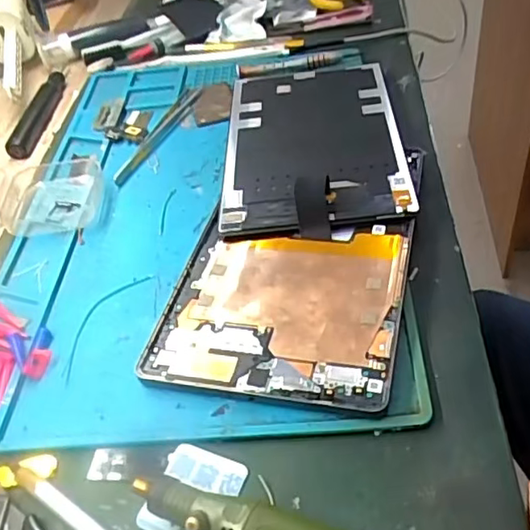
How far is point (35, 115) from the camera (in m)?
0.510
